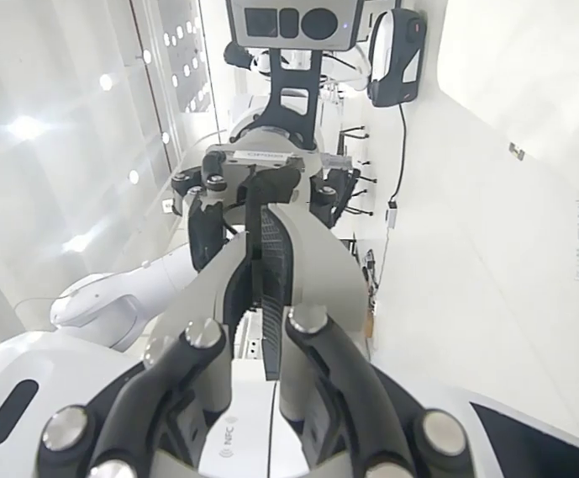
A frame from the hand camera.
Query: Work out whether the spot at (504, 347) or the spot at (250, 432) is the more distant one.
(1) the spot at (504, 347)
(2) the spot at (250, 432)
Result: 1
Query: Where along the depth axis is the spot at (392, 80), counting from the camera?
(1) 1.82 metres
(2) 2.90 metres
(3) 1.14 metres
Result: 2
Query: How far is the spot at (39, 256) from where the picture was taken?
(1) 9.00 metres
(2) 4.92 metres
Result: 2
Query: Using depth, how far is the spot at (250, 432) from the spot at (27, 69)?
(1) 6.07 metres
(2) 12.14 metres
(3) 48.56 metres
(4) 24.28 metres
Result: 1
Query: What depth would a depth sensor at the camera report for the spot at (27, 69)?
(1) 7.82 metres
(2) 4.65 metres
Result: 2
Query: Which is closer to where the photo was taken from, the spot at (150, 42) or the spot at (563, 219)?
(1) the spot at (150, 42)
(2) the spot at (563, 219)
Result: 2
